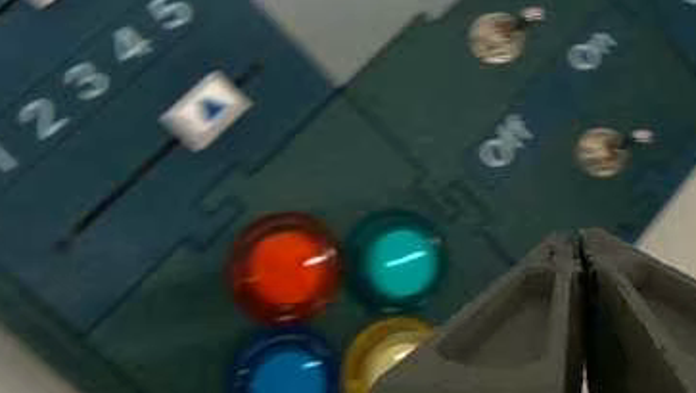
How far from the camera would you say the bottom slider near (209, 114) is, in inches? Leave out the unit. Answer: 9.5
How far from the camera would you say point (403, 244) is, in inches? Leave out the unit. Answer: 10.1
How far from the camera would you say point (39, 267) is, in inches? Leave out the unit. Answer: 9.7
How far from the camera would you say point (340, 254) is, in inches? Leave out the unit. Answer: 10.1
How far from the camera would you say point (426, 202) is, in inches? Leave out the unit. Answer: 10.5
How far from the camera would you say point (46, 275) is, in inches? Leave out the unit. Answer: 9.7
